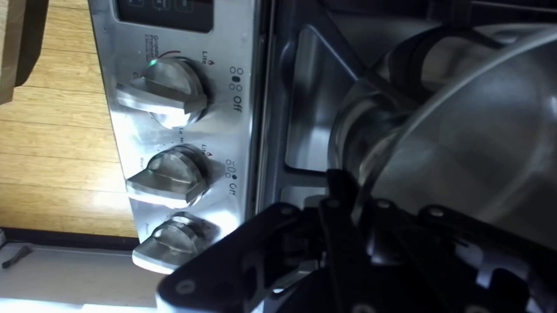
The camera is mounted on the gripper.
**Estimate depth: the surface at (x=477, y=13). I need it in metres. Leave out the unit.**
0.217

**Looking at this photo, what's the depth of the surface at (x=509, y=259)? I need it in metres. Leave out the unit.**
0.098

**Is the surface at (x=304, y=255) nearer to the point the photo was taken from than the surface at (x=244, y=140)? Reply YES or NO.**
YES

**distance camera the surface at (x=375, y=15)
I need it in metres. Leave out the unit.**
0.228

**Judge whether the surface at (x=44, y=84) lies more than 2.8 metres away from the camera. Reply YES or NO.**
NO

**From where this photo was taken, how far away is the surface at (x=113, y=185)? I need it in metres. Leave out the unit.**
1.327

**distance the surface at (x=375, y=15) and the surface at (x=113, y=185)
I need it in metres. Leave out the unit.**
1.357

